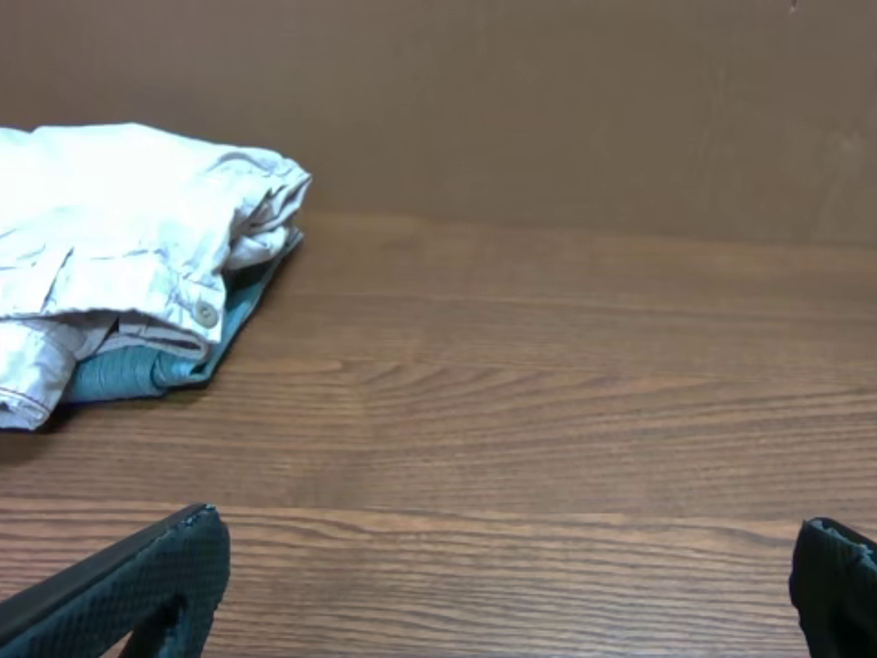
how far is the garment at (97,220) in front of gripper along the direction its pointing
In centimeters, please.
26.3cm
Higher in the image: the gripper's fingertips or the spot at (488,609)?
The gripper's fingertips
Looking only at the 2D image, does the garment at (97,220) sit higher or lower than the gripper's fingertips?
Higher
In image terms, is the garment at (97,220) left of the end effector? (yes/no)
Yes
